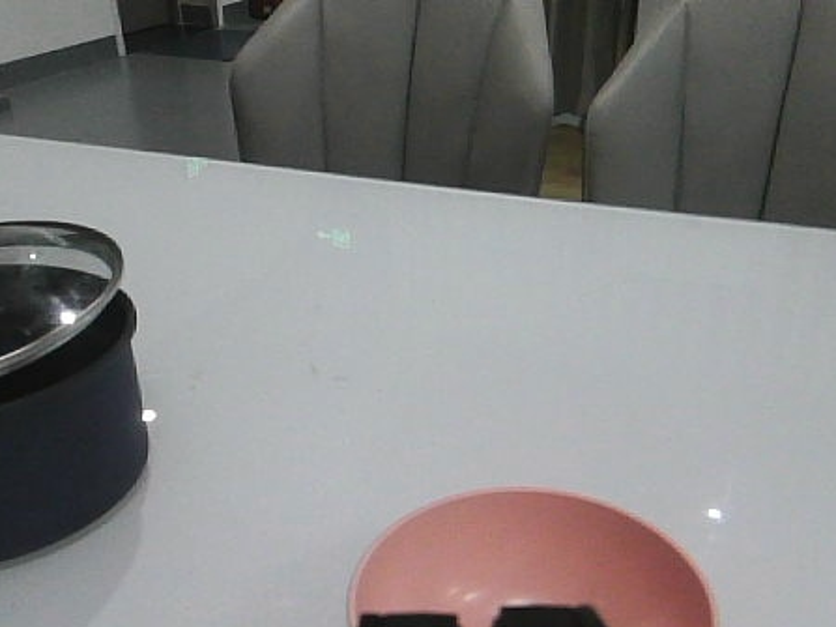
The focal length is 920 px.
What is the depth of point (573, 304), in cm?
69.4
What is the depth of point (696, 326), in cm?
66.7
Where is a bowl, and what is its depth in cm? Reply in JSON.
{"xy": [475, 553], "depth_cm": 39.5}
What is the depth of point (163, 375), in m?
0.59
